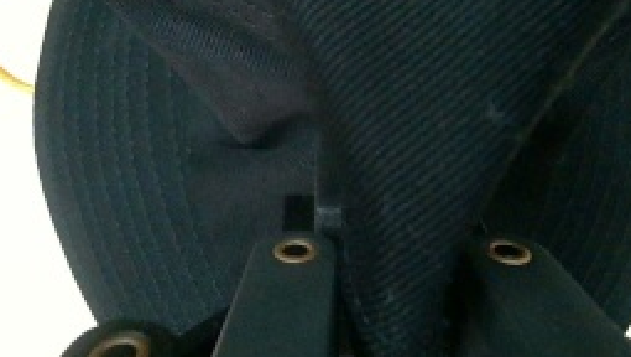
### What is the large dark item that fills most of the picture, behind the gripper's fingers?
It is a dark hat with a wide brim.

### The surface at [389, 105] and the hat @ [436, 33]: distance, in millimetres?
11 mm

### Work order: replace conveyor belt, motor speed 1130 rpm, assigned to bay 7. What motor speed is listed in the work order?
The listed motor speed is 1130 rpm.

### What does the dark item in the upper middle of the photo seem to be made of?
Woven fabric

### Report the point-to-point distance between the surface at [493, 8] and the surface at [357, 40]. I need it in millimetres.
18 mm

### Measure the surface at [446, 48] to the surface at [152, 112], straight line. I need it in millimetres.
110 mm

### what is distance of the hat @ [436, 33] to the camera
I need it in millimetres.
69 mm

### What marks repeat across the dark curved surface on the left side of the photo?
Rows of curved, roughly parallel stitching run across it.

